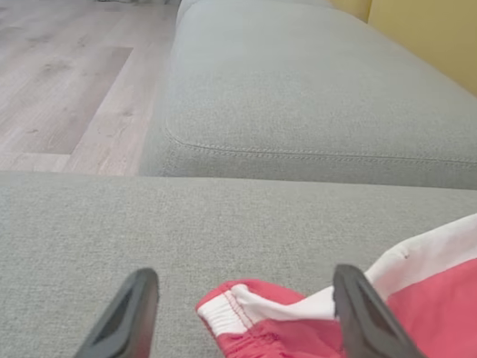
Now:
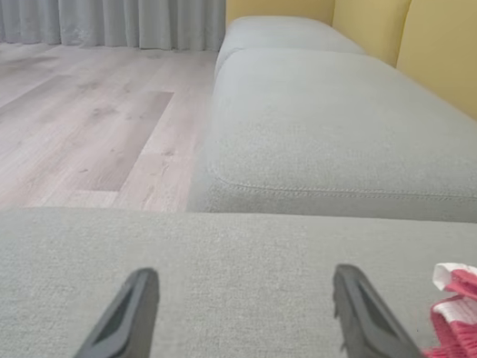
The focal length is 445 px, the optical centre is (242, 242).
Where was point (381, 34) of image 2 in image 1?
out of view
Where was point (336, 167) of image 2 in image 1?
[304, 126]
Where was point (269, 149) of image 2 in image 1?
[230, 105]
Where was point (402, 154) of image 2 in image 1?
[376, 112]
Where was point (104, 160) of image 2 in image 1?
[55, 120]
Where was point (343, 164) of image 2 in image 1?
[312, 123]
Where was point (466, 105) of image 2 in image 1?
[440, 63]
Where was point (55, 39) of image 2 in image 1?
out of view
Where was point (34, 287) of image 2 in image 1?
out of view
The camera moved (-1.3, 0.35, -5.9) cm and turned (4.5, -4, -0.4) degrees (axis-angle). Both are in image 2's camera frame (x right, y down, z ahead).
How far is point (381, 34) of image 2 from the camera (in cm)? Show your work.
Same point in image 1: out of view, so can't triangulate
Estimated depth ≈ 163.3 cm
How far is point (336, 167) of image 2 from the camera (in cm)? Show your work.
Same point in image 1: (304, 126)
Lens distortion: small
Without the rotation = (304, 126) rotated by (-4.5, 4, 0.4) degrees = (335, 162)
Disparity in y = 162 − 167 = -5 px, too small to triangulate
Estimated depth ≈ 62.8 cm
